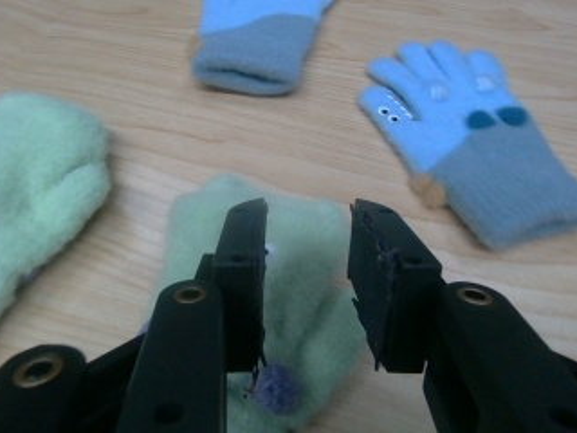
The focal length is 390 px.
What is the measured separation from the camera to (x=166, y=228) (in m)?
0.167

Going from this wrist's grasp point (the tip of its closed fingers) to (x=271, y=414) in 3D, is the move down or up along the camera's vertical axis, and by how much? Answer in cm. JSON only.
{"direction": "down", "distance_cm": 4.2}

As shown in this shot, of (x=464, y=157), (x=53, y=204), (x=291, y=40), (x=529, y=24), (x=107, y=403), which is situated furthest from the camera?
(x=529, y=24)

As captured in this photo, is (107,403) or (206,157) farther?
(206,157)

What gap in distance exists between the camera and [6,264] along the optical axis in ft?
0.441

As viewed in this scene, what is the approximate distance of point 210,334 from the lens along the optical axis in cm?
6.2

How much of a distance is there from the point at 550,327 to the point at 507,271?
2.5 cm

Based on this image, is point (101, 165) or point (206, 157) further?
point (206, 157)

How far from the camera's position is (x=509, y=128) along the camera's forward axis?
0.616ft

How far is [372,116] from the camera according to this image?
0.660 feet

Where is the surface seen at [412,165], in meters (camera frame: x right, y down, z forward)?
(0.057, -0.024, 0.184)

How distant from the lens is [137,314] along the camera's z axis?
14.7 centimetres

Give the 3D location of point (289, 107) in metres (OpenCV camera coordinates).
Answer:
(0.000, -0.058, 0.209)

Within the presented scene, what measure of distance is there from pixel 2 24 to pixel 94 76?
0.285 feet

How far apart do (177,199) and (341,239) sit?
78 millimetres

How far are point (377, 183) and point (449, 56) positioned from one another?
0.097 m

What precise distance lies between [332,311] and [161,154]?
0.116 meters

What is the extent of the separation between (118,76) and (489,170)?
0.198m

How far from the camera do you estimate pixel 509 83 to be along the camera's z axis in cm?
22.6

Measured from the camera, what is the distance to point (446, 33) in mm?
249

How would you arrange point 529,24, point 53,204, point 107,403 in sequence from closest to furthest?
point 107,403, point 53,204, point 529,24

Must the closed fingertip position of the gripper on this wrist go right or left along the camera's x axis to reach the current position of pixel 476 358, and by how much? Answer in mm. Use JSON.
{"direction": "right", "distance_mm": 25}

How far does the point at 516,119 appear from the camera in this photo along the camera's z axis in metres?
0.192

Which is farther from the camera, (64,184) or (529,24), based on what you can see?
(529,24)

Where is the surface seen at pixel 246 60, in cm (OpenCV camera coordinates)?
(-2.2, -7.9, 19.8)

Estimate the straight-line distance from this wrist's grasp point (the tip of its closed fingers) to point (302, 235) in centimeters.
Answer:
2.6

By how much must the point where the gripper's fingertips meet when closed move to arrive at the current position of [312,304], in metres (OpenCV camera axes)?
(0.005, 0.021, 0.018)
